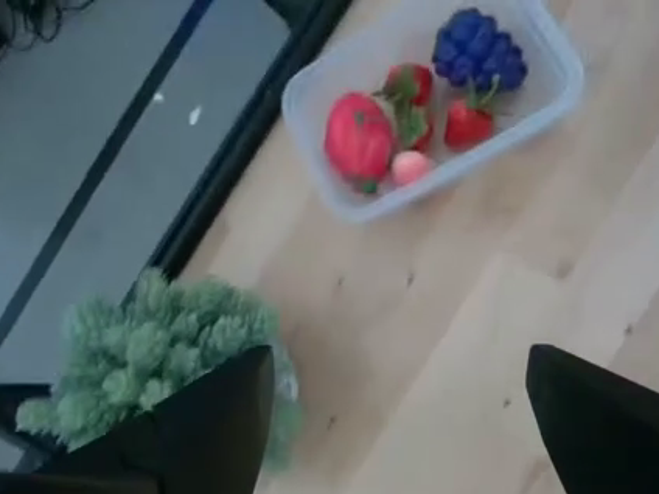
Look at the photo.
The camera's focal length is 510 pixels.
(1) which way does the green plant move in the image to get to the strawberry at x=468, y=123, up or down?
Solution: up
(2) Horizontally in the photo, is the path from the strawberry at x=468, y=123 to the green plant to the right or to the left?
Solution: left
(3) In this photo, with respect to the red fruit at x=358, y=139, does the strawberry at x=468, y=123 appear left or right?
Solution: right
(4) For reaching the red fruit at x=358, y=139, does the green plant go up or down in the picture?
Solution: up
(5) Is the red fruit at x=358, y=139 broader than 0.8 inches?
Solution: yes
